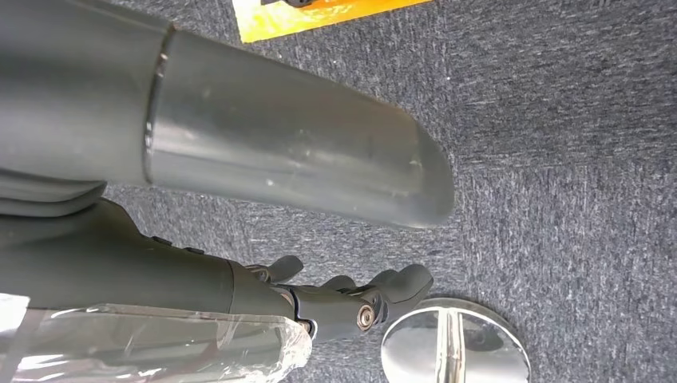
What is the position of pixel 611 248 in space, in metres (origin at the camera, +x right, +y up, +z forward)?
(0.472, -0.091, 0.587)

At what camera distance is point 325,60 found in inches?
25.01

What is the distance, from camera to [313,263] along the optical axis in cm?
79.6

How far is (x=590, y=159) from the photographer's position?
1.813 ft

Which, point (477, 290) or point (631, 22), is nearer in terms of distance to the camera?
point (631, 22)

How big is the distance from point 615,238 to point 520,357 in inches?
11.50

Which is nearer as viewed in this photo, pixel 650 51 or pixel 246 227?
pixel 650 51

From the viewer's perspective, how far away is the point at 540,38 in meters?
0.520

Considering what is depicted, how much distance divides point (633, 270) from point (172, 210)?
98.5 centimetres

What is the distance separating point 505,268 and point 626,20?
0.434 m

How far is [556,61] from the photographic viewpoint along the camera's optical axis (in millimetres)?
523

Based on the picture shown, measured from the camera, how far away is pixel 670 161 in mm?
522

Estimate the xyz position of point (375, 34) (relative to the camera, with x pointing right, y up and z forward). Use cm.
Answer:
(6.6, 28.0, 59.4)

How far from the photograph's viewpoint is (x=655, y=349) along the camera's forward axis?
62.1 cm

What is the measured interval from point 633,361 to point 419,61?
68.4 cm

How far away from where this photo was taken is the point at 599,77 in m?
0.514

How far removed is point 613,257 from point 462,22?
18.76 inches

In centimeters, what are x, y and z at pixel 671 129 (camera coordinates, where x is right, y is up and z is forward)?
(49.8, 9.9, 50.8)

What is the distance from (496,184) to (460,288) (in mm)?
230

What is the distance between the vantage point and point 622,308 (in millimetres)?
614
